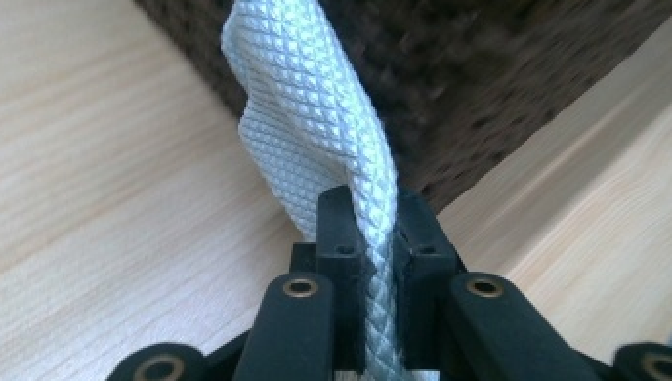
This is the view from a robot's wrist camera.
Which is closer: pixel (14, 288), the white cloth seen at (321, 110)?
That would be the white cloth seen at (321, 110).
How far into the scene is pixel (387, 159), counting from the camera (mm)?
Close to 94 mm.
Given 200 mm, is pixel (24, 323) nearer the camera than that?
yes
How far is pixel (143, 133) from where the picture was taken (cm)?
Looks like 18.7 cm.
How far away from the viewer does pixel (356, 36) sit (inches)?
Roughly 3.6 in from the viewpoint.
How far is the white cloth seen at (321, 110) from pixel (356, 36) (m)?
approx 0.017 m
